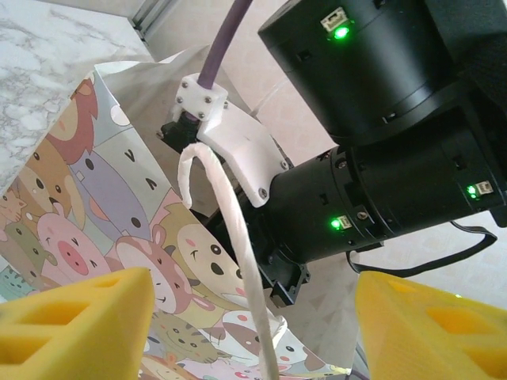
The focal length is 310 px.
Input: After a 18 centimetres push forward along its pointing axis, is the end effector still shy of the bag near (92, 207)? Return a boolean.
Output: false
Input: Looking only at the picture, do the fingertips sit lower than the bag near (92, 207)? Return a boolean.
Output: True.
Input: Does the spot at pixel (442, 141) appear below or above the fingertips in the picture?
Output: The spot at pixel (442, 141) appears above the fingertips in the picture.
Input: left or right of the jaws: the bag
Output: I'd say left.
